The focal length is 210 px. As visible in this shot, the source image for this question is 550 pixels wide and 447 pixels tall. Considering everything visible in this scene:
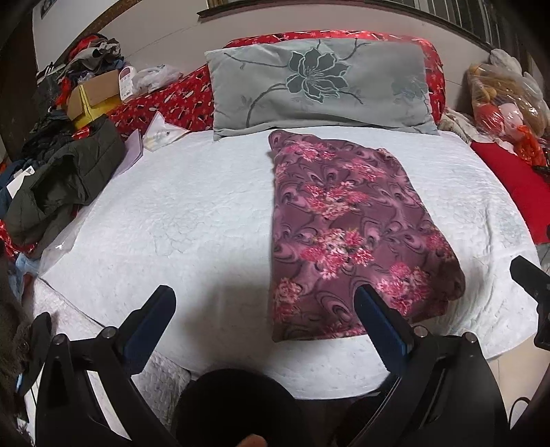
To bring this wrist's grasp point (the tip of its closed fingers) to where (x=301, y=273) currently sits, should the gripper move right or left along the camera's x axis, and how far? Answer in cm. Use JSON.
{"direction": "right", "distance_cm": 3.1}

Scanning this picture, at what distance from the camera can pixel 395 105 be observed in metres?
0.387

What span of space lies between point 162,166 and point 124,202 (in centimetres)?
12.7

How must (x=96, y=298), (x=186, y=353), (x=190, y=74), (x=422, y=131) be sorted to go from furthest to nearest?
(x=190, y=74) > (x=422, y=131) > (x=96, y=298) > (x=186, y=353)

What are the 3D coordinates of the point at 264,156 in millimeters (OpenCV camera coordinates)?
(-6, -126, 379)

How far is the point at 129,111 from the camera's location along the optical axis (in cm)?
58.3

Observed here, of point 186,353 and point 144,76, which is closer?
point 186,353

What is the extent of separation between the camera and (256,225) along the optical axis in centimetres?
26.4

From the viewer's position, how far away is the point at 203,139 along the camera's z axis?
0.500 m

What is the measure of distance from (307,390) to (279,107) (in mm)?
508

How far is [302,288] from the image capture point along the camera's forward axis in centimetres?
17.7

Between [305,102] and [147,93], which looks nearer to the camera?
[305,102]

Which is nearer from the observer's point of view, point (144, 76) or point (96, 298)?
point (96, 298)

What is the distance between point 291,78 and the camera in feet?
1.321

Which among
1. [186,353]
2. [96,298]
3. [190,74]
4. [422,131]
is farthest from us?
[190,74]

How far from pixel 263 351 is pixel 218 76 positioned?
0.551m

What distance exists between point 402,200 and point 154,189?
0.409m

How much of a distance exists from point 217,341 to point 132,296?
0.125 m

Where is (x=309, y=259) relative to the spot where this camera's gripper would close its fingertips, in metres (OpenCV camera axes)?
(0.039, -0.003, 0.058)

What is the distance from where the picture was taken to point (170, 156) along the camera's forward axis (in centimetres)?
45.8

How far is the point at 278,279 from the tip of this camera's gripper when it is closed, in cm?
6.3

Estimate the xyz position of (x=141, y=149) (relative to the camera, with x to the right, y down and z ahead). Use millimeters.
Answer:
(-394, -235, 543)

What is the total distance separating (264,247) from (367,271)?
0.116m

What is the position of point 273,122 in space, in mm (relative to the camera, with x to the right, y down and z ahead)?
(15, -244, 465)

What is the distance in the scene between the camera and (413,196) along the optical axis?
231mm

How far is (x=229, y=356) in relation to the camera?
0.163 meters

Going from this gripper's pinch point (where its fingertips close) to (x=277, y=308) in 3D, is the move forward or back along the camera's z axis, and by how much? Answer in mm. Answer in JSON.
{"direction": "forward", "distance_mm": 44}
